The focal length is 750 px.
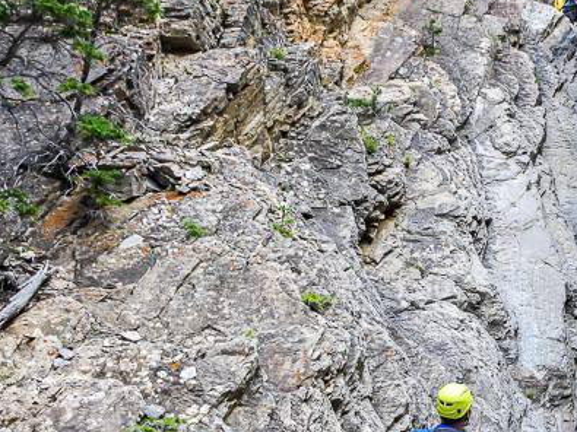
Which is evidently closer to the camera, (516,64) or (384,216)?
(384,216)

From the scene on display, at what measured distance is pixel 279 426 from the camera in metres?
7.55

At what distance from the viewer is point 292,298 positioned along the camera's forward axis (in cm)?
878

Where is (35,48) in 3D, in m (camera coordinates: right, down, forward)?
(-3.44, -2.31, 11.48)

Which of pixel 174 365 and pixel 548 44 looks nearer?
pixel 174 365

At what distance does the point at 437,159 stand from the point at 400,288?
11.5ft

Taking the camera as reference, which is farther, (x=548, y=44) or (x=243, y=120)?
(x=548, y=44)

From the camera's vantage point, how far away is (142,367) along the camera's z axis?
299 inches

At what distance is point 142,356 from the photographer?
7.69 meters

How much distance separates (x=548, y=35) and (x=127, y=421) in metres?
20.2

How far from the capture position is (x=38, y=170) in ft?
32.1

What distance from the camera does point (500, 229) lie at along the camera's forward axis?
14.5m

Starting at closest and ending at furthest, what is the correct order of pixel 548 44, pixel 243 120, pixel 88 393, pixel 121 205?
pixel 88 393 < pixel 121 205 < pixel 243 120 < pixel 548 44

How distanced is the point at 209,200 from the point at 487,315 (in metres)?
5.46

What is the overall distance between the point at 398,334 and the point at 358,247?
1.78 m

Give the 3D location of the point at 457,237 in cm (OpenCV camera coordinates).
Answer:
(304, 37, 1320)

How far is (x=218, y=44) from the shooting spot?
13.6 meters

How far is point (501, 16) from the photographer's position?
20.1 meters

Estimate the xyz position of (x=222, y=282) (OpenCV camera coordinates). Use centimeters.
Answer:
(-71, 76, 874)

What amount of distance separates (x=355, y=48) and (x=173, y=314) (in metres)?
10.9

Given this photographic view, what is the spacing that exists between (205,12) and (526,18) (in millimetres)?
14018

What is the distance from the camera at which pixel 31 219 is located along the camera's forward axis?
30.2 feet

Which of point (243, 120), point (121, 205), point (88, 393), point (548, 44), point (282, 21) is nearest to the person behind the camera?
point (88, 393)
